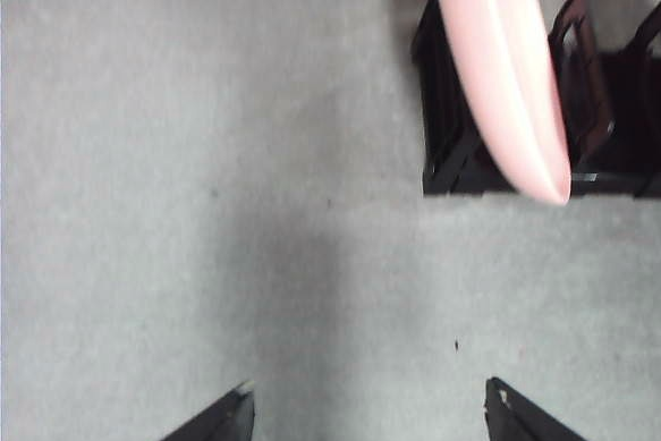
The pink plate seen at (511, 101) sits 6.6 in from the gripper's fingertips.
